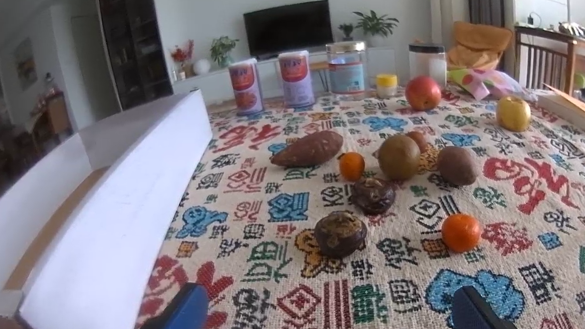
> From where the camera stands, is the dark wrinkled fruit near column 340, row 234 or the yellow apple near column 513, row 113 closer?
dark wrinkled fruit
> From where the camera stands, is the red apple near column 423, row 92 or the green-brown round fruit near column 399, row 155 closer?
green-brown round fruit
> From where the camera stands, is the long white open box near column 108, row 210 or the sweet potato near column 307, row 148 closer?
long white open box
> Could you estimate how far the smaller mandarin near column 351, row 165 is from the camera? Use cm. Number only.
31.6
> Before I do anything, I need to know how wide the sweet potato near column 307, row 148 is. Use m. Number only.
0.039
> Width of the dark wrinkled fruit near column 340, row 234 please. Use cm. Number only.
4.0
